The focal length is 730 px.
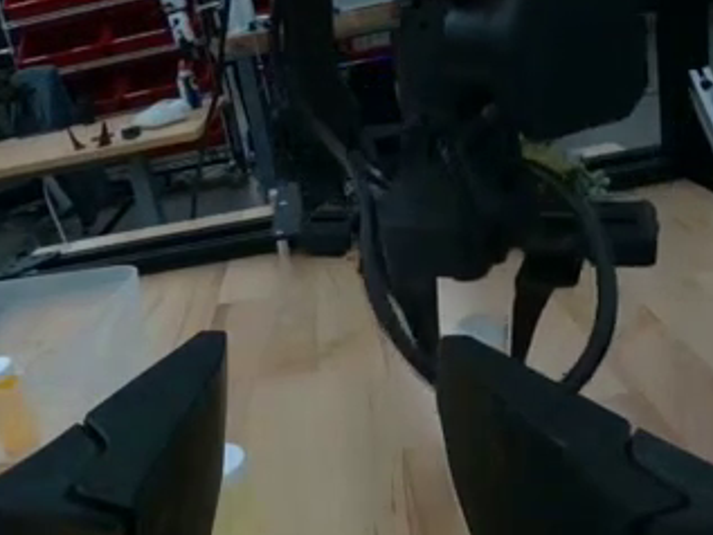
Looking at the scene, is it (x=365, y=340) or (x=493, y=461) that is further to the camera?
(x=365, y=340)

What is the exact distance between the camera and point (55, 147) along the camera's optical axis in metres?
2.54

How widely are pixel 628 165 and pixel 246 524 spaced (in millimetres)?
591

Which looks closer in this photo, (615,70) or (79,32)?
(615,70)

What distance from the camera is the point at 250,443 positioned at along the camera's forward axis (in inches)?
17.43

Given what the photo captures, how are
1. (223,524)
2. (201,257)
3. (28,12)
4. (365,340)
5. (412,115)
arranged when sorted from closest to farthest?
(412,115) < (223,524) < (365,340) < (201,257) < (28,12)

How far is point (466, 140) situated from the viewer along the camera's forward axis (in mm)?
327

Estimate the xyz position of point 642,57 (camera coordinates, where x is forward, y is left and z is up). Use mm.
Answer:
(293, -110, 82)

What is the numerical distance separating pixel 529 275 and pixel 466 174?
0.08m

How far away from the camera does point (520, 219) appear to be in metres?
0.34

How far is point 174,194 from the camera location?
2.88 meters

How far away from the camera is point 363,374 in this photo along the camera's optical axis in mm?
504

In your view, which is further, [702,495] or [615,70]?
[615,70]

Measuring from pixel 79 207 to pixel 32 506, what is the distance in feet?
10.12

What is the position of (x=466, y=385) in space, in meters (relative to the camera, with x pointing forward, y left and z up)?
(0.096, -0.014, -0.015)

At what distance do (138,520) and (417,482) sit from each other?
34.9cm

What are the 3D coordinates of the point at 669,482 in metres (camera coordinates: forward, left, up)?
(0.067, -0.027, -0.019)

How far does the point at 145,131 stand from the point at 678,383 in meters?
2.30

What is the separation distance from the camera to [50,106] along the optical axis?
281.1 centimetres

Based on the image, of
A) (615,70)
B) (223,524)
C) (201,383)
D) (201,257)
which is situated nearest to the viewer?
(201,383)

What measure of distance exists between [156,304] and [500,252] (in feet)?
1.44

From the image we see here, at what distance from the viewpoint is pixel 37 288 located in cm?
57.0

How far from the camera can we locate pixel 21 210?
388.4 centimetres
